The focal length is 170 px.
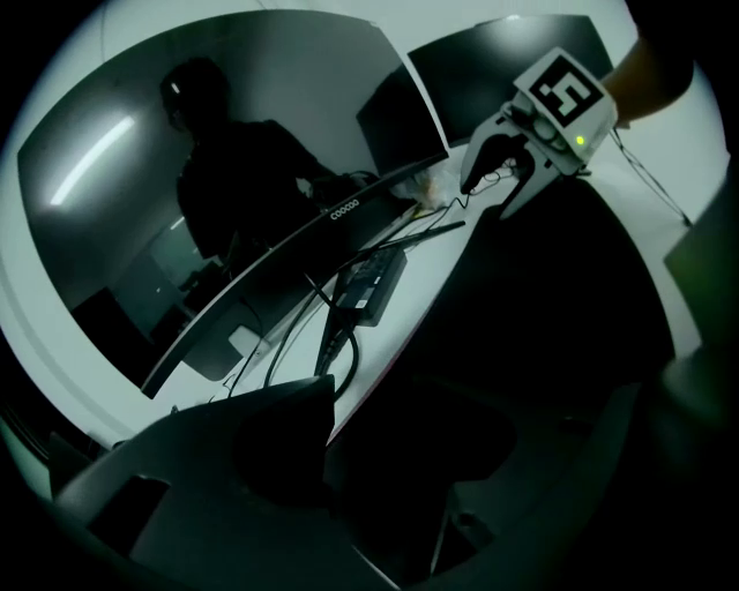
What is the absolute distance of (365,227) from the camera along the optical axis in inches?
13.40

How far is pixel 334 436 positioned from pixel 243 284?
15.8cm

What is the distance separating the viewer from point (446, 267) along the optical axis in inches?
8.20

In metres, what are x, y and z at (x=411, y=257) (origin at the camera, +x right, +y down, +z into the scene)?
(0.059, -0.055, 0.263)

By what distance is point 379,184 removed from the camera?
0.220m

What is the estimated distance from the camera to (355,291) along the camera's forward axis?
20.3cm

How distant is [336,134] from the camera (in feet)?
0.551

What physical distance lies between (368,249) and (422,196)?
218 mm

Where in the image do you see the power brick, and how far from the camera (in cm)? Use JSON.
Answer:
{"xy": [371, 284], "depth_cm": 19.9}

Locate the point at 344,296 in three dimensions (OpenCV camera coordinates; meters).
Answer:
(-0.034, 0.003, 0.205)

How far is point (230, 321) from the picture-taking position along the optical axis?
0.212 meters

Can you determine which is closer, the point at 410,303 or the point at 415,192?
the point at 410,303

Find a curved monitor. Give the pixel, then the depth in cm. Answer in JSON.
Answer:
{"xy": [230, 195], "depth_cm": 12.2}

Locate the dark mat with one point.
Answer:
(555,289)

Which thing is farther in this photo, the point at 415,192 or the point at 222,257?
the point at 415,192

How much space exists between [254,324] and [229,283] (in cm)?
12.9

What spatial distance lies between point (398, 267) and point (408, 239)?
73 mm

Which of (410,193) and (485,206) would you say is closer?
(485,206)

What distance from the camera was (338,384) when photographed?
147 mm

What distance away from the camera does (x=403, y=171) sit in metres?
0.244
